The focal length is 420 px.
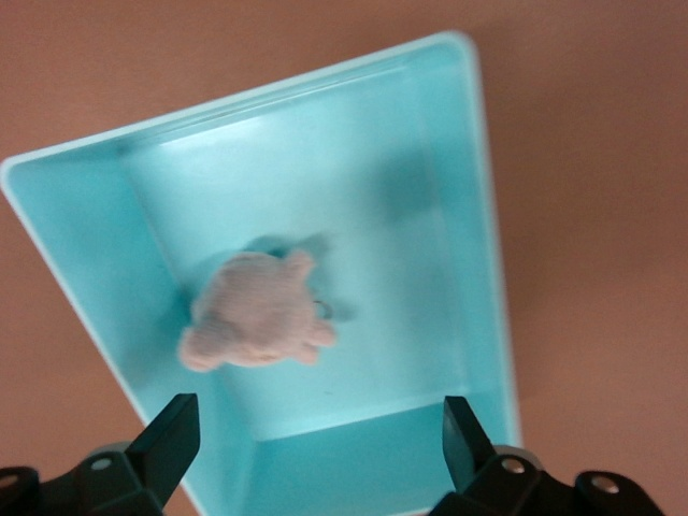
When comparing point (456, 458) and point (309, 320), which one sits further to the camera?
point (309, 320)

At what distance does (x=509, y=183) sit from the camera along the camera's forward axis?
0.320 meters

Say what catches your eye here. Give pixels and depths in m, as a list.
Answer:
- plush [256,314]: 0.280 m
- cyan bin [489,226]: 0.230 m

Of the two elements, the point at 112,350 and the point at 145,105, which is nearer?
the point at 112,350

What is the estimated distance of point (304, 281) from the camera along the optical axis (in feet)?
1.006

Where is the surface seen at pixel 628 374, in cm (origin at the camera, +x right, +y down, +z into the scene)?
(27.3, 10.9, 40.1)

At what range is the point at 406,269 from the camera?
344mm

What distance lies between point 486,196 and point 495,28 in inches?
5.31

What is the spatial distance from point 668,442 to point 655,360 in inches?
4.58

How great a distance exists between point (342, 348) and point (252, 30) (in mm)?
257

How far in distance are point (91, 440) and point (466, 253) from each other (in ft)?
1.304

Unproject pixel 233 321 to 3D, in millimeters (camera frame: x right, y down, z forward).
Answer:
(-75, 39, 276)

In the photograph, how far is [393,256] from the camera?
1.112 ft

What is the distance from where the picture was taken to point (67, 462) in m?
0.417

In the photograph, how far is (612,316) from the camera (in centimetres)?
37.3

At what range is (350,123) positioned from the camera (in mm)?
296

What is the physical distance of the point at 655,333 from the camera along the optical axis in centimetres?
38.3

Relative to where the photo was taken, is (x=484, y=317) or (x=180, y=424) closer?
(x=180, y=424)
